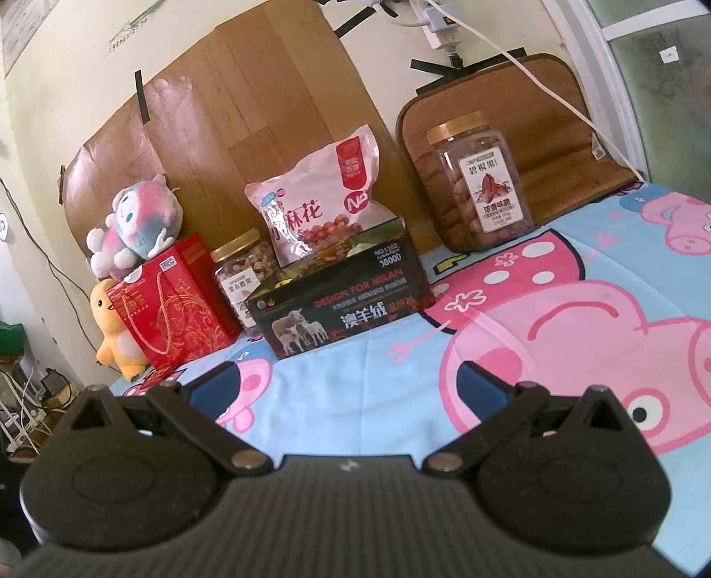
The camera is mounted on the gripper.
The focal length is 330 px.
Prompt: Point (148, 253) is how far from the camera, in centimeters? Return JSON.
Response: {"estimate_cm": 49.9}

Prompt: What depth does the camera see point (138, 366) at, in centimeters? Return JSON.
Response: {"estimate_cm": 60.4}

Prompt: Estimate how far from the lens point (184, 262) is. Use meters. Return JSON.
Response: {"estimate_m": 0.494}

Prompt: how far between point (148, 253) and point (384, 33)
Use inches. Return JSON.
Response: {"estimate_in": 21.9}

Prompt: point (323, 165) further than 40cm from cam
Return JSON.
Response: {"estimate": true}

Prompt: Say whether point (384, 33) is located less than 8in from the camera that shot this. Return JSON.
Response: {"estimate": false}

